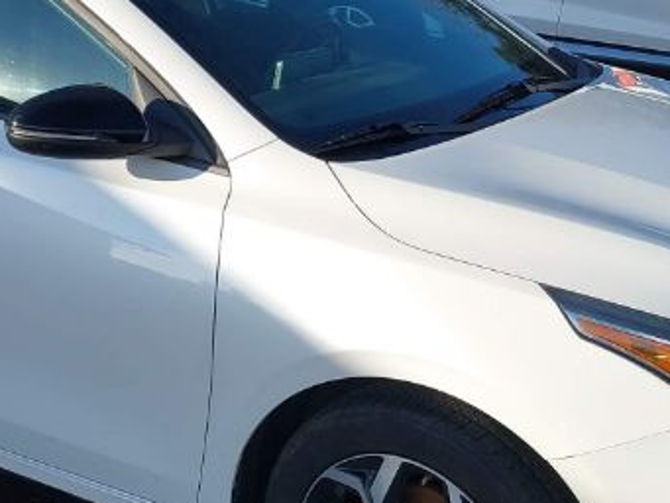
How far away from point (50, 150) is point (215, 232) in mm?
404

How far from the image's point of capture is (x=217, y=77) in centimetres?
291

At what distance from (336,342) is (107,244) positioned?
0.57 meters

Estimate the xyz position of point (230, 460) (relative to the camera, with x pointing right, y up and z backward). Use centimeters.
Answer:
(-22, -44, -282)

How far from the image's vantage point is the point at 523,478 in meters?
2.50

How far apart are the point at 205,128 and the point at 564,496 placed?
104cm

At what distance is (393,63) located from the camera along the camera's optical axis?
3.38 m

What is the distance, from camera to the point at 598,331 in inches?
97.1

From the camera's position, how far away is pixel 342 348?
103 inches

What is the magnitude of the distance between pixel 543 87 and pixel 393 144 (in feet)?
2.59

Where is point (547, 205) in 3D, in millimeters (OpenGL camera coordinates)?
(423, 91, -2752)

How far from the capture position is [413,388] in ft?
8.51

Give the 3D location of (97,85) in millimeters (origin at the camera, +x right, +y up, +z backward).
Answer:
(-510, 355, -2872)

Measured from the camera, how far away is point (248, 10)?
3.27 meters

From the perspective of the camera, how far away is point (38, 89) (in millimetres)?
3046

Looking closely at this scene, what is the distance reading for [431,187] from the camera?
108 inches
